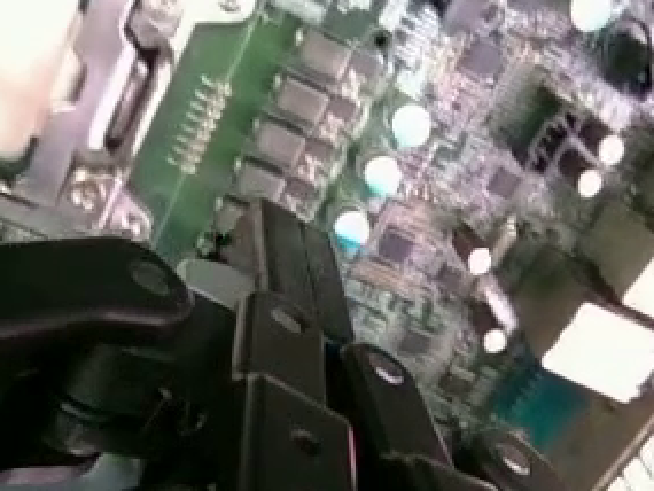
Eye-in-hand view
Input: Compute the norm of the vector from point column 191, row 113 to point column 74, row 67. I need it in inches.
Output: 1 inch.
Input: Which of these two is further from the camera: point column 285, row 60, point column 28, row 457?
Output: Point column 285, row 60.
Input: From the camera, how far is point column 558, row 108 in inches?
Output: 8 inches.
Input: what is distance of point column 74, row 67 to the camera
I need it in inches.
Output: 7 inches.
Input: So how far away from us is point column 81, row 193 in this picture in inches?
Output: 8 inches.
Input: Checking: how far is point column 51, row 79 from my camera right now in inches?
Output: 7 inches.
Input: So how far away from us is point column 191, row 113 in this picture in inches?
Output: 8 inches.
